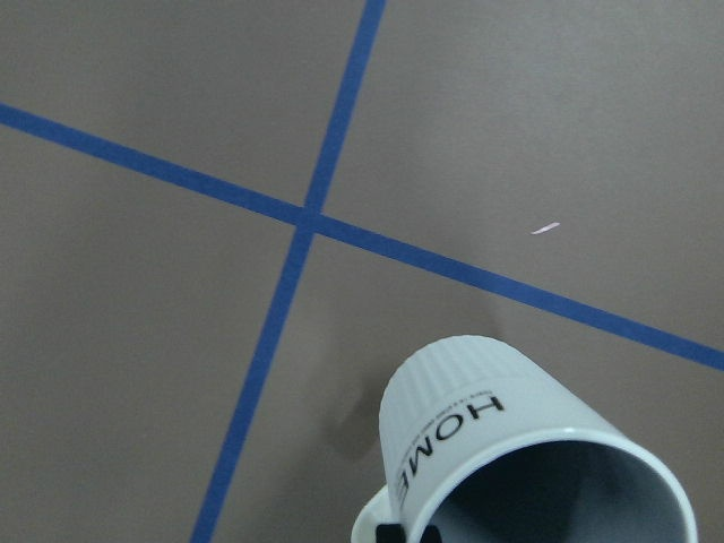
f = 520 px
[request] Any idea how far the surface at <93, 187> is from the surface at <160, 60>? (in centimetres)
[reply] 7.1 centimetres
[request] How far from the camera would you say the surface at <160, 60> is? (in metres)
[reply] 0.258 metres
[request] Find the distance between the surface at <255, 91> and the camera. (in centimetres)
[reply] 26.1 centimetres
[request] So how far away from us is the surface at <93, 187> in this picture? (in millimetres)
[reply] 257 millimetres
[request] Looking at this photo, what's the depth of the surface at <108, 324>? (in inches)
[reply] 10.1 inches
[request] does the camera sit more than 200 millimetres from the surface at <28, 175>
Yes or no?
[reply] yes
